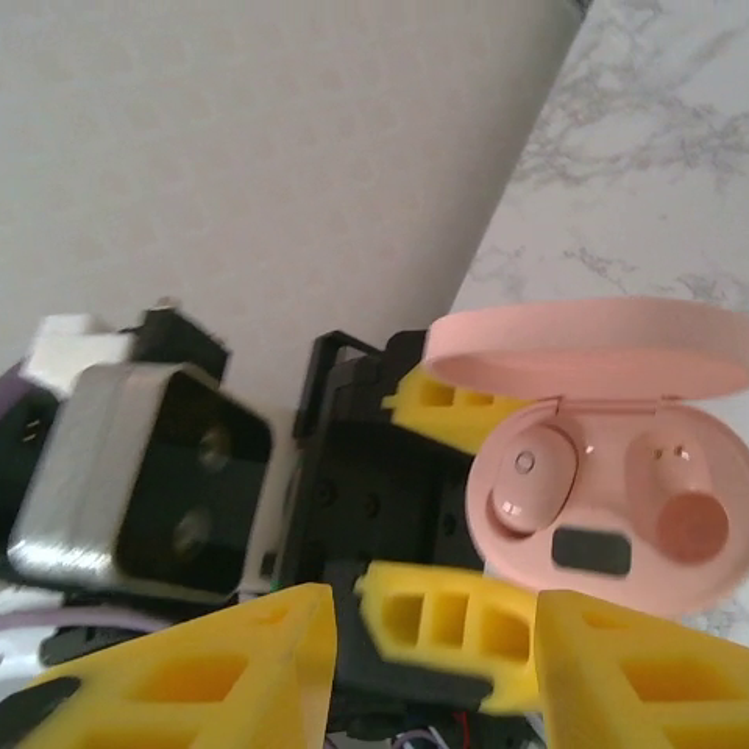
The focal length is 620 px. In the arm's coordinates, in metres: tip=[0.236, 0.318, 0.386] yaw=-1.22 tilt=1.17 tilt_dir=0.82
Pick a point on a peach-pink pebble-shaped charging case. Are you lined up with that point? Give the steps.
Peach-pink pebble-shaped charging case: at (610, 492)
Where the gripper would land if lowered vertically: right of the picture
Gap right in the picture ~ 0.013 m, ignoring height (the point only appears left of the landing spot because of the viewpoint)
Gap up in the picture ~ 0.023 m
Picture right, in the arm's axes = (cos(yaw), sin(yaw)) = (cos(-1.22), sin(-1.22)) = (0.344, -0.939)
Picture up, in the arm's axes = (-sin(yaw), cos(yaw)) = (0.939, 0.344)
Move = gap right * picture right + gap up * picture up = 0.013 * (0.344, -0.939) + 0.023 * (0.939, 0.344) = (0.026, -0.004) m
New position = tip + move = (0.236, 0.318) + (0.026, -0.004) = (0.262, 0.314) m
Distance to move = sqrt(0.026**2 + (-0.004)**2) = 0.026 m
Lined up (within 0.02 m)? 0.026 >= 0.02, so no
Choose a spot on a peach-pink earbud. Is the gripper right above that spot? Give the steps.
Peach-pink earbud: at (537, 467)
Where the gripper would land if lowered vertically: right of the picture
Gap right in the picture ~ 0.001 m
Gap up in the picture ~ 0.031 m
Picture right, in the arm's axes = (cos(yaw), sin(yaw)) = (cos(-1.22), sin(-1.22)) = (0.344, -0.939)
Picture up, in the arm's axes = (-sin(yaw), cos(yaw)) = (0.939, 0.344)
Move = gap right * picture right + gap up * picture up = 0.001 * (0.344, -0.939) + 0.031 * (0.939, 0.344) = (0.029, 0.010) m
New position = tip + move = (0.236, 0.318) + (0.029, 0.010) = (0.265, 0.328) m
Distance to move = sqrt(0.029**2 + 0.010**2) = 0.031 m
Lined up (within 0.02 m)? 0.031 >= 0.02, so no
